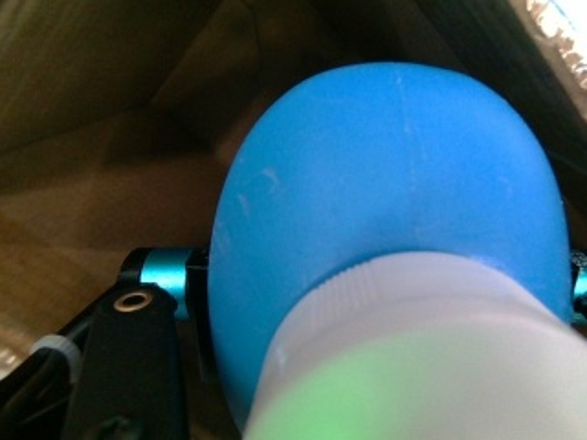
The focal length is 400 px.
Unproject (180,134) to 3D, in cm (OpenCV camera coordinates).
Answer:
(-5.4, -4.2, 19.9)

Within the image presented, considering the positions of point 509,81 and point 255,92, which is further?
point 255,92

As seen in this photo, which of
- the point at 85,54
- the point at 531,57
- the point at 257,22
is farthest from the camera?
the point at 257,22

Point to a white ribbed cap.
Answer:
(454, 358)

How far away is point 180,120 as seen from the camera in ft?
0.69

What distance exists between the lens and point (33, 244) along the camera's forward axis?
9.0 centimetres

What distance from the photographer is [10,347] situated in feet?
0.22

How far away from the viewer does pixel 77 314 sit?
7.7cm

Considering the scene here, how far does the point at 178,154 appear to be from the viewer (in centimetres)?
17.9

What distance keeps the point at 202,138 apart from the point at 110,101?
0.222 feet

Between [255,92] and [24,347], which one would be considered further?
[255,92]

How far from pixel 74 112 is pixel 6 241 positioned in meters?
0.05

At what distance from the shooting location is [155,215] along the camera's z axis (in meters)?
0.13

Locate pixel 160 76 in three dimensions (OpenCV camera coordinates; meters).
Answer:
(-0.060, -0.066, 0.186)

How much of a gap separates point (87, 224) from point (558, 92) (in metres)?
0.11

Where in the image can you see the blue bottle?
(389, 184)

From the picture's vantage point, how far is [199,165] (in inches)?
7.37

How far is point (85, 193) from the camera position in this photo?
0.12m

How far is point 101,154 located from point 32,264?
5.8 cm
